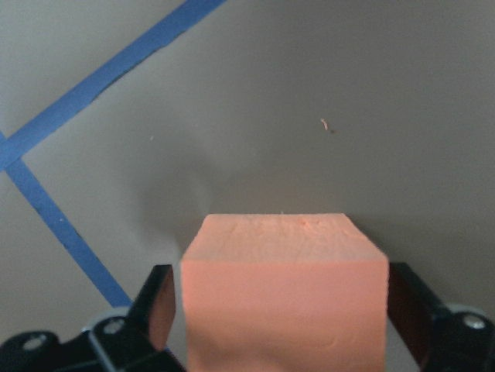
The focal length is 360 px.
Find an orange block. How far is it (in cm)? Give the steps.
Pixel: (284, 291)
Edge pixels: (182, 292), (387, 292)
Size in the image = 387 - 182 = 205 px
Real size ≈ 6.0 cm
Depth = focal length * real size / size in the image = 360 * 6.0 / 205 = 10.5 cm
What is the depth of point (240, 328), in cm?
10.9
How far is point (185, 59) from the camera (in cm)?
15.7
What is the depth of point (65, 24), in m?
0.156
